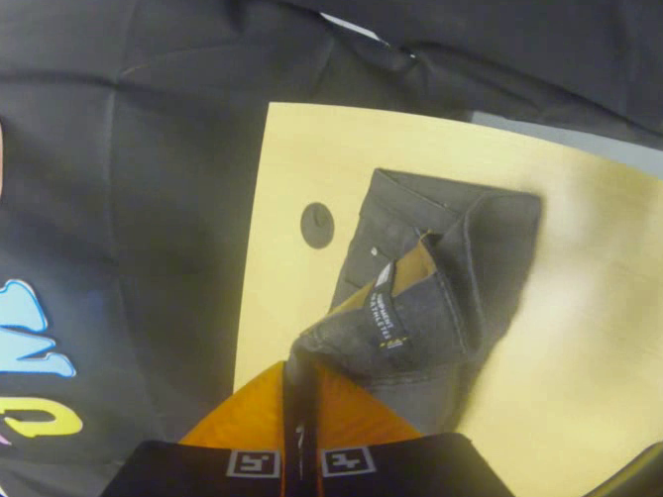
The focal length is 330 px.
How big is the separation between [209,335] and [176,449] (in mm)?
699

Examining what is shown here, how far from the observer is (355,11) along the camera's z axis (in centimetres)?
35.6

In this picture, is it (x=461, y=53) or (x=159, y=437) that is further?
(x=159, y=437)

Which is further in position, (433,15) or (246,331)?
(246,331)

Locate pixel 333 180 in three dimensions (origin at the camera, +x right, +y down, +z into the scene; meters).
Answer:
(0.003, -0.084, 0.340)

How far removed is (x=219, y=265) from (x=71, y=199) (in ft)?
1.087

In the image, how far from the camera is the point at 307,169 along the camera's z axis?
370 mm

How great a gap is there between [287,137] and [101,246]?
1.253 ft

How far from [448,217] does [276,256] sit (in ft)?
0.894

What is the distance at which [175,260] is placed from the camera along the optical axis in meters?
0.552

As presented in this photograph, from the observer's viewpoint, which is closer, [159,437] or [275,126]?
[275,126]

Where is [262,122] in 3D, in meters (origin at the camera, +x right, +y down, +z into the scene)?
(-0.130, -0.276, 0.556)

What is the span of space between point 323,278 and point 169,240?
1.082 feet

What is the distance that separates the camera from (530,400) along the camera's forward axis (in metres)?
0.189

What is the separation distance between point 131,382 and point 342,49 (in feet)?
3.297

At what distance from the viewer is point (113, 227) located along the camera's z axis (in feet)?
1.477

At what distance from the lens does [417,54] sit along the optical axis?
0.592 m

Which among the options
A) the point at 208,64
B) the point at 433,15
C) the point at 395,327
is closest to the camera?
the point at 395,327

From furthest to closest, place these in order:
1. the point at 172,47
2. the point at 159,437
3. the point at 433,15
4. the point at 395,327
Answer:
the point at 159,437 > the point at 172,47 > the point at 433,15 > the point at 395,327

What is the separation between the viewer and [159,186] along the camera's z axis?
1.592 feet

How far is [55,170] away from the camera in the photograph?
352 mm

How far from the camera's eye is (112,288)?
47.8 centimetres

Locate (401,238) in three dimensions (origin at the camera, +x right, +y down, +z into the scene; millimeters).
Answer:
(61, -10, 271)
